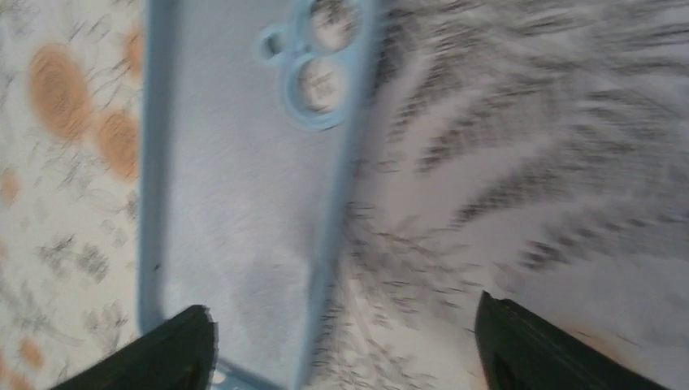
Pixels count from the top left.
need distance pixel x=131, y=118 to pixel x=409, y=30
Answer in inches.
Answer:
Straight line: 4.4 inches.
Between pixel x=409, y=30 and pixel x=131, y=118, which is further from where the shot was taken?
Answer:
Pixel x=131, y=118, it's more distant.
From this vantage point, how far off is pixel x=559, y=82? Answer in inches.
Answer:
Approximately 3.3 inches.
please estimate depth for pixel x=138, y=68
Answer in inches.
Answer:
About 5.1 inches from the camera.
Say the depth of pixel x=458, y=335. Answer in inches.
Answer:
Close to 4.2 inches.
